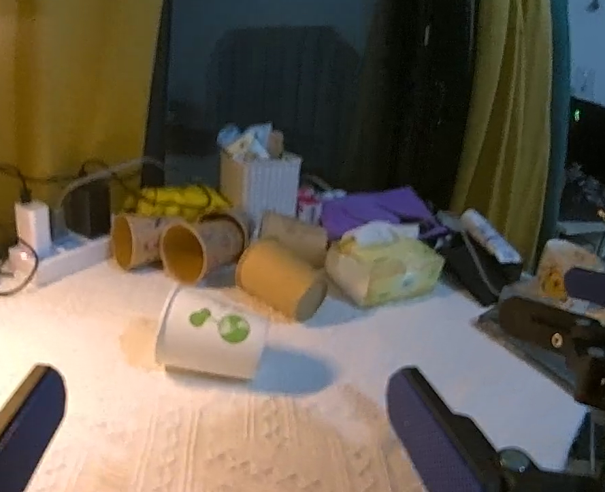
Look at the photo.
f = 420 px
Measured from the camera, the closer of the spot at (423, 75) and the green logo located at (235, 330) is the green logo located at (235, 330).
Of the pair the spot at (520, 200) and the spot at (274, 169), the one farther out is the spot at (520, 200).
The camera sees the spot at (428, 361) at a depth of 15.4 inches.
